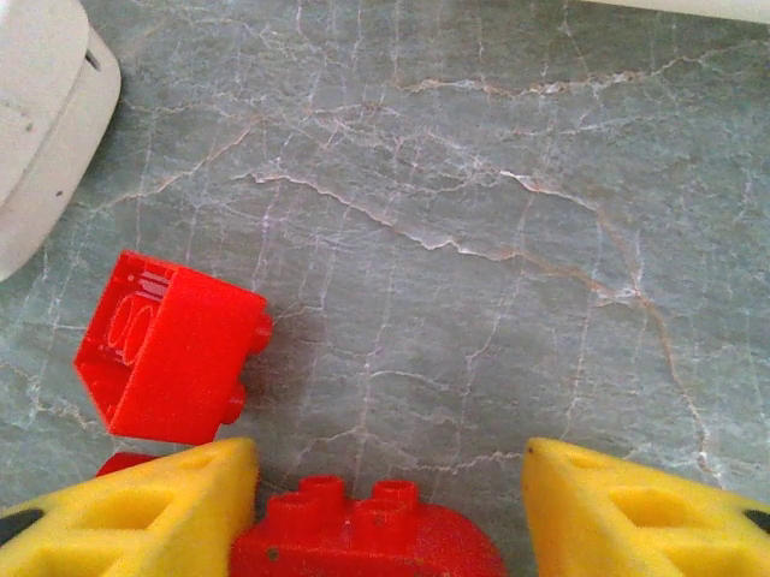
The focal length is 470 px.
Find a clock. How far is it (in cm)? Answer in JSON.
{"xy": [35, 114], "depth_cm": 11.0}
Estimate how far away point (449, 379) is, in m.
0.107
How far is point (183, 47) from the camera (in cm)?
13.8
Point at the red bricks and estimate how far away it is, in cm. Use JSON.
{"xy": [170, 349], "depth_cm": 8.4}
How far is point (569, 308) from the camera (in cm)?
10.6
